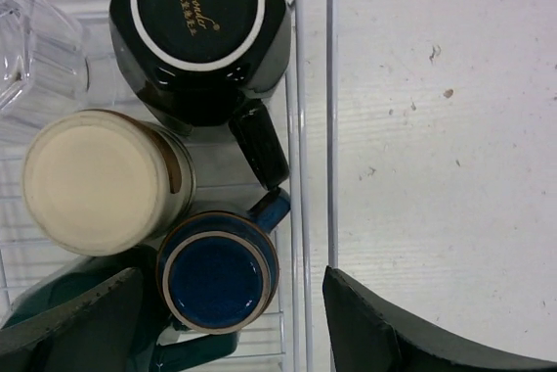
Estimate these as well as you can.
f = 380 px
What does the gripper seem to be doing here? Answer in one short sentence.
It seems to be reaching towards a rack of upside-down mugs, perhaps to pick one up or after putting one down.
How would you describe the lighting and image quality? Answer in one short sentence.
The lighting is fairly dim and the picture is slightly soft and grainy, but the main objects are easy to make out.
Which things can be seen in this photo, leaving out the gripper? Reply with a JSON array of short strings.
["upside-down black mug", "upside-down blue mug", "dark green mug", "cream-bottomed cup", "clear container", "white wire rack", "white surface with small specks"]
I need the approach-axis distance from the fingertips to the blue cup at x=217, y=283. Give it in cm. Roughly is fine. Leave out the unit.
2
